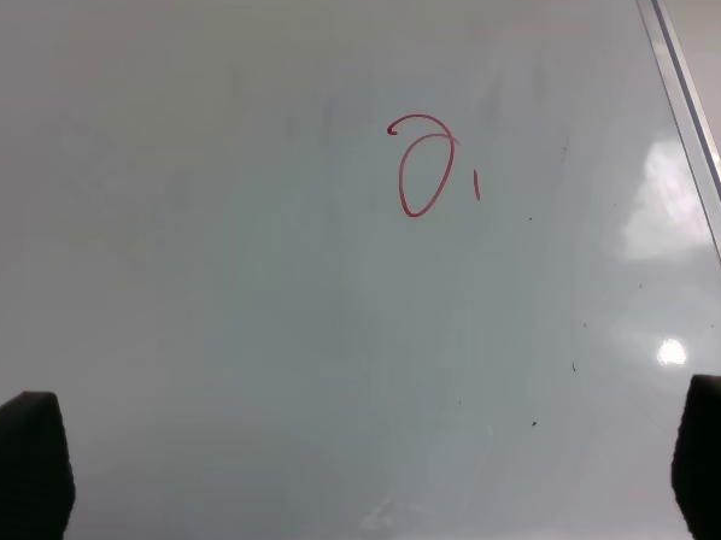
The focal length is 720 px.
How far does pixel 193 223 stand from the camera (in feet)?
1.497

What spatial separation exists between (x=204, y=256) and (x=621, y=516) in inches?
10.52

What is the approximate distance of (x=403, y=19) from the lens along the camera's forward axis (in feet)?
1.809

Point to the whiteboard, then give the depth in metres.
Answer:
(212,283), 0.427 metres

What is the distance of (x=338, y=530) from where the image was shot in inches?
13.07

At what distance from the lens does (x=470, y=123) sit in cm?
47.8

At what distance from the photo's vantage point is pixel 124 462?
0.366 m

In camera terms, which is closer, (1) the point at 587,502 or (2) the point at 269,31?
(1) the point at 587,502

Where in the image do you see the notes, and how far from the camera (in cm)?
(425, 166), 46.1 cm

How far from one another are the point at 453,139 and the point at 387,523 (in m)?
0.249

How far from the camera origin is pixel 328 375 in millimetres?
381

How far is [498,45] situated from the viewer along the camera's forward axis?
52.1 cm

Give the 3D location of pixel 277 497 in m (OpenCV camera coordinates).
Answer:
(-0.039, 0.108, 0.345)

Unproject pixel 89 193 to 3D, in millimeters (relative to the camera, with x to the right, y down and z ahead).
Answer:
(-179, -51, 484)

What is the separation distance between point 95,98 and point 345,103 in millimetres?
190

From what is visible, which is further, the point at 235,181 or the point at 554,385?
the point at 235,181

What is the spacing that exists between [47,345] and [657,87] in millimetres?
407

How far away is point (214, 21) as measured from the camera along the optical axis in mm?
581

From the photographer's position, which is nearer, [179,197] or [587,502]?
[587,502]
